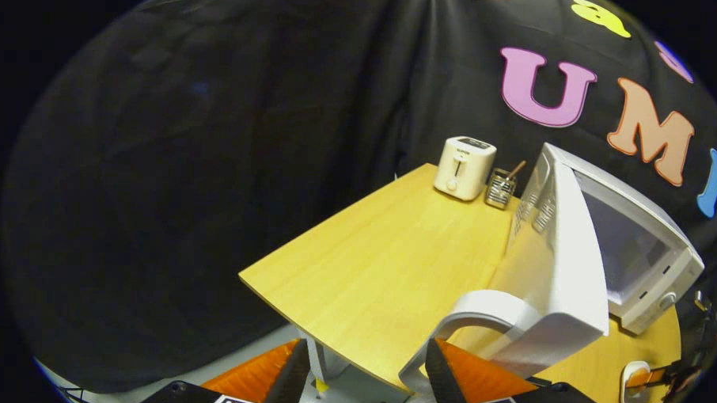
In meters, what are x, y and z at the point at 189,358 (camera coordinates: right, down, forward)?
(-0.641, 0.607, 0.596)

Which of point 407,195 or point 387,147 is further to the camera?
point 387,147

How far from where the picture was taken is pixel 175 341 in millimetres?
535

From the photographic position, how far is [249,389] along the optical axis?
71 millimetres

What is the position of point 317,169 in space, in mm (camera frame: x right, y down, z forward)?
(-117, -108, 721)

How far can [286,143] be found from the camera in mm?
614

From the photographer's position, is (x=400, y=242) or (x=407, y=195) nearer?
(x=400, y=242)

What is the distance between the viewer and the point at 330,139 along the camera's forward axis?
0.713m

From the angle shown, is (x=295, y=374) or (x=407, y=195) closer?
(x=295, y=374)

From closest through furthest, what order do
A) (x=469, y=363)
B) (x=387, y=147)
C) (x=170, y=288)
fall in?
(x=469, y=363), (x=170, y=288), (x=387, y=147)

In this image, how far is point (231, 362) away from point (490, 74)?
1.649 m

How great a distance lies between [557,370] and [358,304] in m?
0.370

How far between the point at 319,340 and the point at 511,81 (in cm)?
99.1

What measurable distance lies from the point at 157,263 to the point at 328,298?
45.2 cm

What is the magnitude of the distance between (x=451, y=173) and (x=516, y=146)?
345 millimetres

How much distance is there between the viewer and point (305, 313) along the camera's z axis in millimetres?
303

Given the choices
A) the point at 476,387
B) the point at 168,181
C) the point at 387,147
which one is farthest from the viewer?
the point at 387,147

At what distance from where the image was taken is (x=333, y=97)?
0.659m

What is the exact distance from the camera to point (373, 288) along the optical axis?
1.188 ft

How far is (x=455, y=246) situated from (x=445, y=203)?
0.209 metres

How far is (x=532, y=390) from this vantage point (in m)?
0.052

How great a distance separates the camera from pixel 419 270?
0.411 metres

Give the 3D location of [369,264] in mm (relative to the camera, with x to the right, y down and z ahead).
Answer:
(19, 118, 411)
